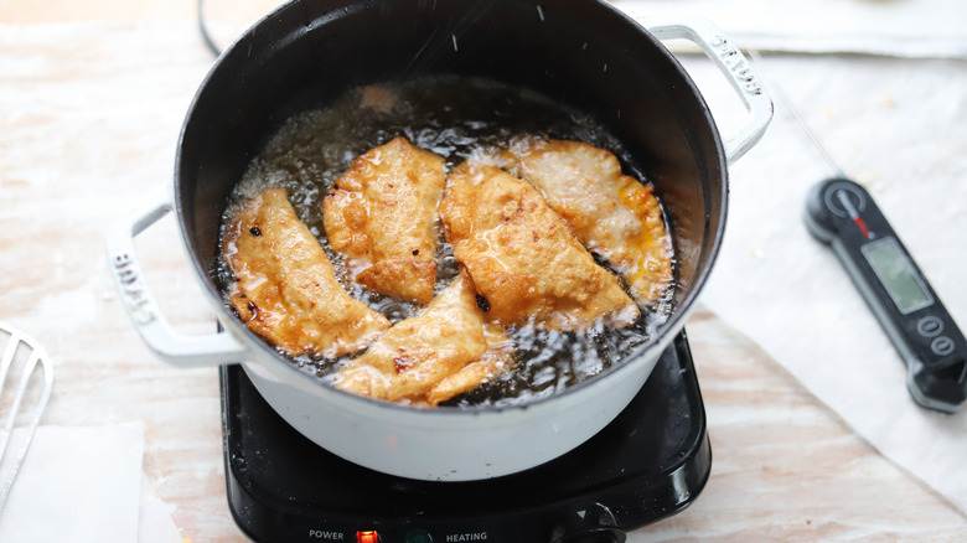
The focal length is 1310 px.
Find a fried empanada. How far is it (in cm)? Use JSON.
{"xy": [527, 254], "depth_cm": 56.2}
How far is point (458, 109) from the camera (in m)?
0.632
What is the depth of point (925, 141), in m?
0.705
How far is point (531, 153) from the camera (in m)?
0.611
